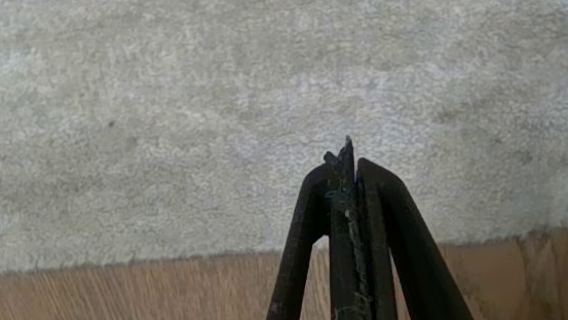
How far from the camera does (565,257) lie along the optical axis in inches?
19.97

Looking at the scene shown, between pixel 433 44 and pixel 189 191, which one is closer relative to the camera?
pixel 433 44

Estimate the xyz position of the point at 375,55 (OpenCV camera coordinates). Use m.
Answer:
(0.061, -0.068, 0.450)

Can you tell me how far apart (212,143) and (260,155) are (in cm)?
3.5

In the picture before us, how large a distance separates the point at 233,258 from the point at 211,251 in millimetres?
20

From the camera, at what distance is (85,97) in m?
0.47

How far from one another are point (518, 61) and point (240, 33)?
183mm

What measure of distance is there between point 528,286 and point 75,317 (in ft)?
1.20

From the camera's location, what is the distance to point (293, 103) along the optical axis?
464 millimetres

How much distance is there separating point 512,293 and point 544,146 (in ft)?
0.42

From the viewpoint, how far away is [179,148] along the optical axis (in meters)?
0.48

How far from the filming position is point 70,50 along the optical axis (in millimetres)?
460

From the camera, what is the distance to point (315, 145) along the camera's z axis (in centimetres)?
47.3

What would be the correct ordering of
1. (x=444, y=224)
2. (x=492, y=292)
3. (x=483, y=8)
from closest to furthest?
(x=483, y=8), (x=444, y=224), (x=492, y=292)

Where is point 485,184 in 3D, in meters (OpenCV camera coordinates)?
(0.141, 0.018, 0.466)

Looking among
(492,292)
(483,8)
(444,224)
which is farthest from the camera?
(492,292)

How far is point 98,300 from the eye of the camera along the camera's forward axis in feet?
1.74

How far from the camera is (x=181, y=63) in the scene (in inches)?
18.07

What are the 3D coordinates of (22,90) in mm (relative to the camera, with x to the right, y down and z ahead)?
(-181, -47, 470)

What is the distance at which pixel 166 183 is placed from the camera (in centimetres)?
48.8

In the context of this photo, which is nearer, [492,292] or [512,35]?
[512,35]

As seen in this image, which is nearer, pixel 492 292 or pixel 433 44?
pixel 433 44
